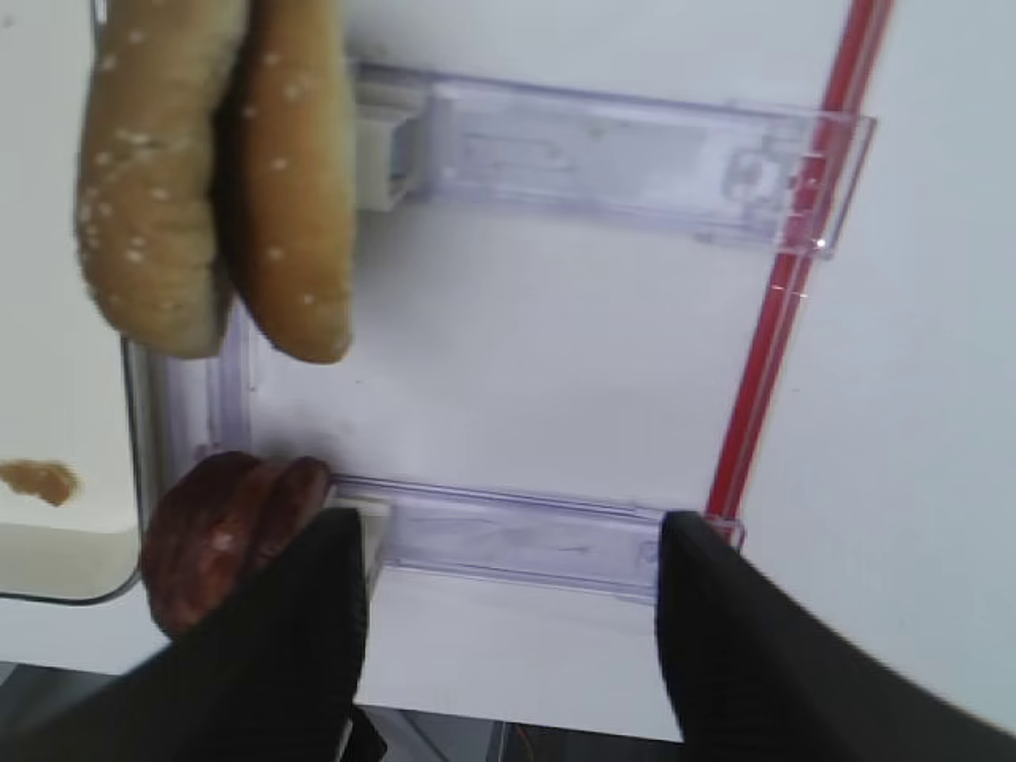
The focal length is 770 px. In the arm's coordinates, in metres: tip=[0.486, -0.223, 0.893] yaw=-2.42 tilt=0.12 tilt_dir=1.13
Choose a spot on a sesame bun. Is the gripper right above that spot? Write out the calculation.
Sesame bun: pixel (167, 51)
Where the gripper would land: (556, 297)
Gap right in the picture ≈ -0.061 m
Gap up in the picture ≈ 0.071 m
Picture right, in the arm's axes = (cos(yaw), sin(yaw)) = (cos(-2.42), sin(-2.42)) = (-0.751, -0.661)
Picture up, in the arm's axes = (-sin(yaw), cos(yaw)) = (0.661, -0.751)
Move = gap right × picture right + gap up × picture up = -0.061 × (-0.751, -0.661) + 0.071 × (0.661, -0.751) = (0.093, -0.013) m
Goal = tip + move = (0.486, -0.223) + (0.093, -0.013) = (0.579, -0.236) m
Distance to move = √(0.093² + (-0.013)²) = 0.094 m
Lined up (within 0.02 m)? 0.094 ≥ 0.02, so no
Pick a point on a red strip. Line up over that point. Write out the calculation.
Red strip: pixel (735, 461)
Where the gripper would land: (556, 297)
Gap right in the picture ≈ 0.060 m
Gap up in the picture ≈ -0.054 m
Picture right, in the arm's axes = (cos(yaw), sin(yaw)) = (cos(-2.42), sin(-2.42)) = (-0.751, -0.661)
Picture up, in the arm's axes = (-sin(yaw), cos(yaw)) = (0.661, -0.751)
Move = gap right × picture right + gap up × picture up = 0.060 × (-0.751, -0.661) + (-0.054) × (0.661, -0.751) = (-0.081, 0.001) m
Goal = tip + move = (0.486, -0.223) + (-0.081, 0.001) = (0.405, -0.222) m
Distance to move = √((-0.081)² + 0.001²) = 0.081 m
Lined up before moving (within 0.02 m)? 0.081 ≥ 0.02, so no
